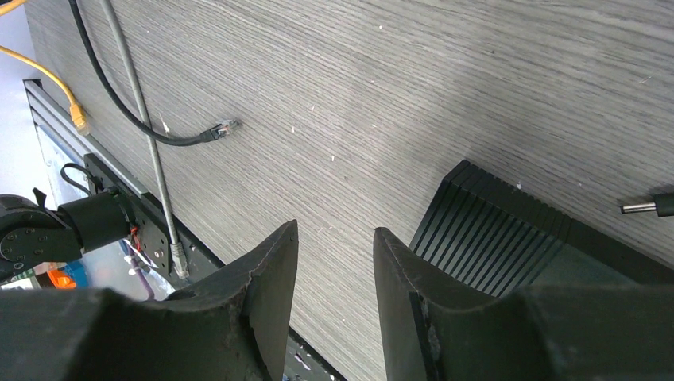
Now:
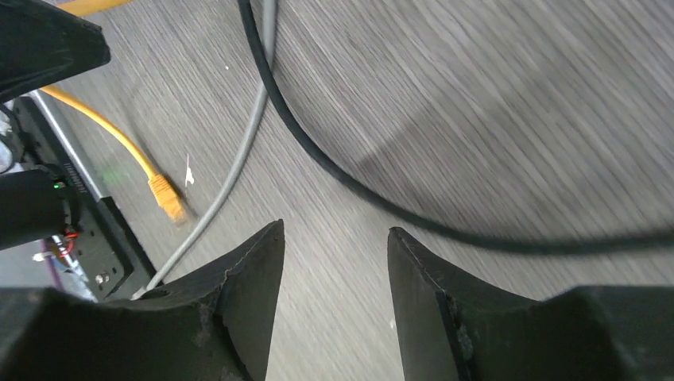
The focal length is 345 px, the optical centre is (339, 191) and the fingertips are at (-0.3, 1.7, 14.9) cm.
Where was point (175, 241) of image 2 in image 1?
[183, 189]
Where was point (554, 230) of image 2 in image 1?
out of view
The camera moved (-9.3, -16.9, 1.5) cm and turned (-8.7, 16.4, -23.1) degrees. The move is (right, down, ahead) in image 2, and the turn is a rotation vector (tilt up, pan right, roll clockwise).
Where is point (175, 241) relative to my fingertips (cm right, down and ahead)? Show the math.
Same point in image 1: (183, 189)
Lens distortion: small
Without the rotation = (183, 189) rotated by (8.7, -16.4, 23.1) degrees = (67, 33)
Parallax in y = 33 − 241 = -208 px
Pixels from centre = 33 − 191 = -158 px
Depth = (focal length × move down − pixels from centre × move ahead) / parallax = (345 × (-16.9) − (-158) × 1.5) / (-208) = (-5830.5 − (-237)) / (-208) = -5593.5 / (-208) = 26.9 cm
Right of the camera = (x − centre x) × depth / focal length = (175 − 339) × 26.9 / 345 = -12.8 cm
Down from the camera = (y − centre y) × depth / focal length = (241 − 191) × 26.9 / 345 = 3.9 cm
From the fingertips = (right, down, depth) − fingertips = (-12.8, 3.9, 26.9) − (-0.3, 1.7, 14.9) = (-12.5, 2.2, 12.0) cm
Between the fingers? no
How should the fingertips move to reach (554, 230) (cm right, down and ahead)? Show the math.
Same point in image 1: out of view, so can't triangulate
Estimated depth ≈ 14.0 cm
Right of the camera = (x − centre x) × depth / focal length = (554 − 339) × 14.0 / 345 = 8.7 cm
Down from the camera = (y − centre y) × depth / focal length = (230 − 191) × 14.0 / 345 = 1.6 cm
From the fingertips = (right, down, depth) − fingertips = (8.7, 1.6, 14.0) − (-0.3, 1.7, 14.9) = (9.0, -0.1, -0.9) cm
Between the fingers? no
